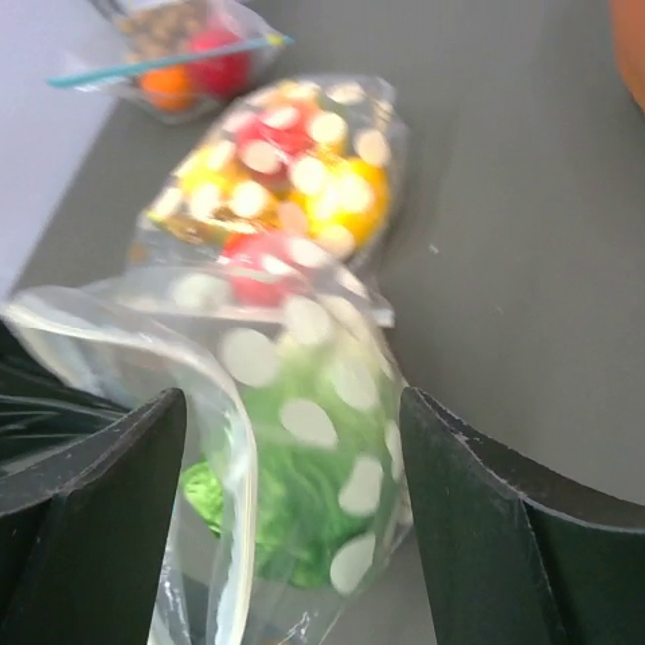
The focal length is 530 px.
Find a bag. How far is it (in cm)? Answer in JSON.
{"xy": [168, 27], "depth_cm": 62.8}
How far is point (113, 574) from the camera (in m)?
0.09
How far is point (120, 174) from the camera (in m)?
0.72
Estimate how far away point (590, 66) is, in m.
0.43
